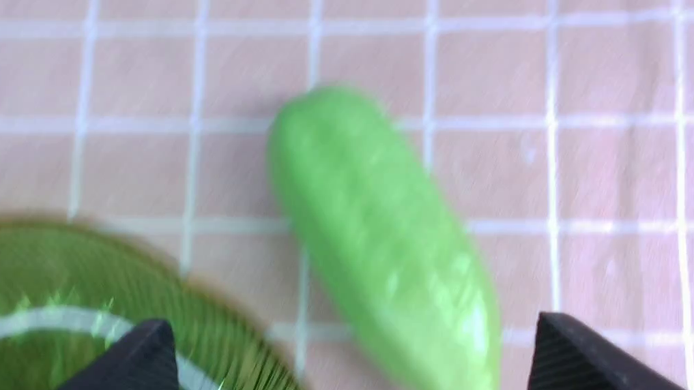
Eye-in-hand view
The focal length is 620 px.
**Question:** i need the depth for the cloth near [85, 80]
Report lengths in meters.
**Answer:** 0.260 meters

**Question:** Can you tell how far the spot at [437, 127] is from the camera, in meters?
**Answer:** 0.251 meters

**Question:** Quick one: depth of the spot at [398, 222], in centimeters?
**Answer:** 21.9 centimeters

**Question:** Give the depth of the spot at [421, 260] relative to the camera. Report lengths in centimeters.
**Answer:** 21.4 centimeters

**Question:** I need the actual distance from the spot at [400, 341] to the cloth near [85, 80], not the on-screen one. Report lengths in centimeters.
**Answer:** 16.9 centimeters

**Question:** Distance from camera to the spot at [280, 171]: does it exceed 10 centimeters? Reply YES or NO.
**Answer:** YES

